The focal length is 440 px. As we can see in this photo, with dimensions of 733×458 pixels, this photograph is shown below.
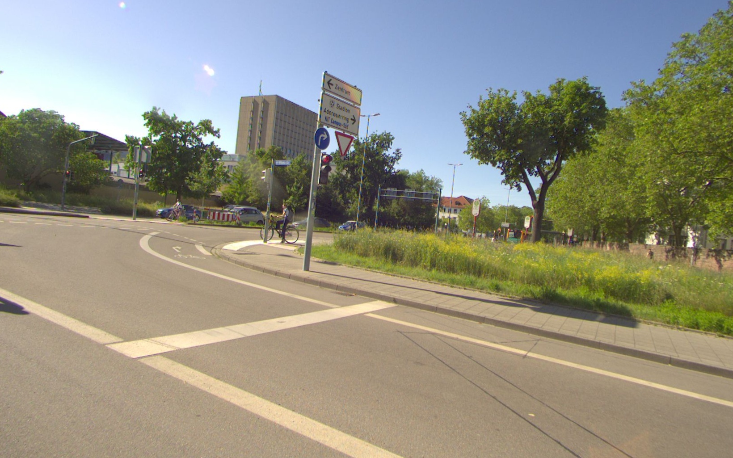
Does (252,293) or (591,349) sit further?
(252,293)

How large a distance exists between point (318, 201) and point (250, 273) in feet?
226

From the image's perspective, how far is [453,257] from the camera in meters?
13.9

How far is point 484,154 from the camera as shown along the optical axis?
26.4m

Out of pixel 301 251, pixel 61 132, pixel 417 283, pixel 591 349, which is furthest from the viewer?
pixel 61 132

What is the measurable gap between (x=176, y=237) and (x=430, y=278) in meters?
10.6

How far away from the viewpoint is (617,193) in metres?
40.6

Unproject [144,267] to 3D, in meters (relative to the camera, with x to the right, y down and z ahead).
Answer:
(-5.13, 0.86, 10.05)

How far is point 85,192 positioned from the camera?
47.9m

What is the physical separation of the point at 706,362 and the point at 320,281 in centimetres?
755

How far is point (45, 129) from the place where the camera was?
3842cm

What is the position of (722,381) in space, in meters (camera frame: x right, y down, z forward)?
(5.19, 2.15, 6.57)

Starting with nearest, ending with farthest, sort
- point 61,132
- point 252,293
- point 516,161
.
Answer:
1. point 252,293
2. point 516,161
3. point 61,132

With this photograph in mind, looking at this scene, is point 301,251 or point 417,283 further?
point 301,251

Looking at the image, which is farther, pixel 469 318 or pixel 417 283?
pixel 417 283

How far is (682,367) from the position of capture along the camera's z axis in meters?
7.12

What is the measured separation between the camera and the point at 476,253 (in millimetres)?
15920

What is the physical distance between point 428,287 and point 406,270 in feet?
6.64

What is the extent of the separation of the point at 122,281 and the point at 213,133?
5051 centimetres

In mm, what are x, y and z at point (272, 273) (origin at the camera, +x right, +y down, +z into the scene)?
(-2501, 1150, 11704)

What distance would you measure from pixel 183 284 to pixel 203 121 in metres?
51.0

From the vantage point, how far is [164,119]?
166ft

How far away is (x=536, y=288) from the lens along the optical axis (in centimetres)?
1169
